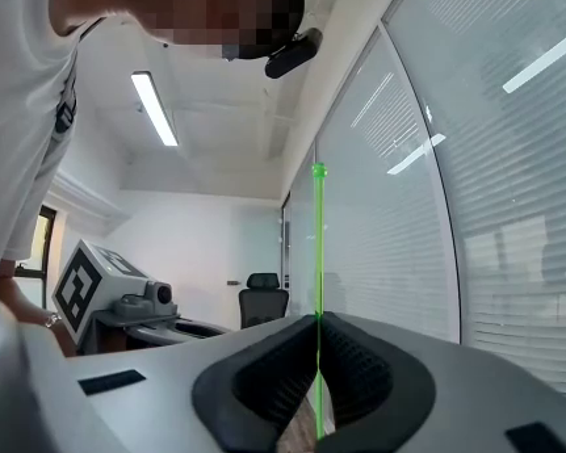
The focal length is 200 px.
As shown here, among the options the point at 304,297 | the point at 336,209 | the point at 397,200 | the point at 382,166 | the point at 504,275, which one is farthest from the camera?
the point at 304,297

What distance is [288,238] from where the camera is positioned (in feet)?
10.621

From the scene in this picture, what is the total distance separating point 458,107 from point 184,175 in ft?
13.069

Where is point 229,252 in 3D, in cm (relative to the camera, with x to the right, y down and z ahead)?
(-89.9, 43.7, 333.7)

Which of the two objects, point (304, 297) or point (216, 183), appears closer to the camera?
point (304, 297)

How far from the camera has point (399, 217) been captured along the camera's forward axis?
2.009 feet

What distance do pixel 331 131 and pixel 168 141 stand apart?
87.94 inches

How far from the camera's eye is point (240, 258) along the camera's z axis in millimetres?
3346

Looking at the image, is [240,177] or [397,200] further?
[240,177]

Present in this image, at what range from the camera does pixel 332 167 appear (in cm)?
127.3

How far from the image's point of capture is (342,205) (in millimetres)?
1102

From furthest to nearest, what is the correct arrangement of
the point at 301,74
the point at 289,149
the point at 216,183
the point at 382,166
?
the point at 216,183
the point at 289,149
the point at 301,74
the point at 382,166

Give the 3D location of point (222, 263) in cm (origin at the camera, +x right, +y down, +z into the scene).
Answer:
(-99.8, 60.2, 327.9)

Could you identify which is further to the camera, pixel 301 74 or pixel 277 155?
pixel 277 155

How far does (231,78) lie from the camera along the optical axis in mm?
2170

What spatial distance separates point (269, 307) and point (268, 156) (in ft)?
9.583

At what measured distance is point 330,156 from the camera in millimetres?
1329

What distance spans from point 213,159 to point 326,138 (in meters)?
2.906

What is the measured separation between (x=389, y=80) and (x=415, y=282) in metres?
0.822

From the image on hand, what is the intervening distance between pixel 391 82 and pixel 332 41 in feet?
4.046

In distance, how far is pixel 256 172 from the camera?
3816 mm

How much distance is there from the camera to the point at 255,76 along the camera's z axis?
215.5cm

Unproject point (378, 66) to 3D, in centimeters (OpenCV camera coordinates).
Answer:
(42.9, -77.8, 70.9)
